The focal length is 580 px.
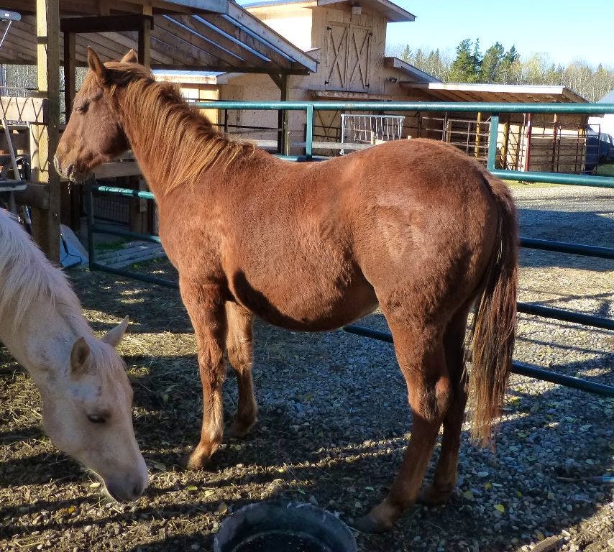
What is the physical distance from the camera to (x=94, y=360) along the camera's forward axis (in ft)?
7.34

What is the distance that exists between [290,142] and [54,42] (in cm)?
1213

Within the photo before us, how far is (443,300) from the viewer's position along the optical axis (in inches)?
92.1

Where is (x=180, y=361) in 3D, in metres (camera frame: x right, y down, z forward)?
(-0.96, 0.65, 4.37)

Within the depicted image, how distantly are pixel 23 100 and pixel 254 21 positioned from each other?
171 inches

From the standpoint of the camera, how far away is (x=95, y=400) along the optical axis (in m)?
2.22

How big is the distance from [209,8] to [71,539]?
5.45m

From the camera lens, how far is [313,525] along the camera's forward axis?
2.39m

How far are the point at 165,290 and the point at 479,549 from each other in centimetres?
455

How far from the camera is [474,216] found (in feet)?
7.41

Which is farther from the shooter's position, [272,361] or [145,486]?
[272,361]

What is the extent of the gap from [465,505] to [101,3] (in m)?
6.67

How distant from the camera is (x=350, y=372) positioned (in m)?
4.30

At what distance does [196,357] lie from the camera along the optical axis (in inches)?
175

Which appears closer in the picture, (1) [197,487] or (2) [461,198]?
(2) [461,198]

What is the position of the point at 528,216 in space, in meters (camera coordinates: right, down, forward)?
(4.67, -1.25, 12.16)

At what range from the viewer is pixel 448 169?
7.60 feet

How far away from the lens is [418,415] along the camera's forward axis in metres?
2.52

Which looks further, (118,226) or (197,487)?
(118,226)

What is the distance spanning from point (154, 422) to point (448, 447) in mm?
1761

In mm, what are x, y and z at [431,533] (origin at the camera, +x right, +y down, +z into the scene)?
(562, 1160, 2590)

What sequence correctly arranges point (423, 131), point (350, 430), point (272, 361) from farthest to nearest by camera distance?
point (423, 131) → point (272, 361) → point (350, 430)

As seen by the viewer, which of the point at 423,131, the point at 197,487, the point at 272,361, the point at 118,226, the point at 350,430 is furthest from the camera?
the point at 423,131
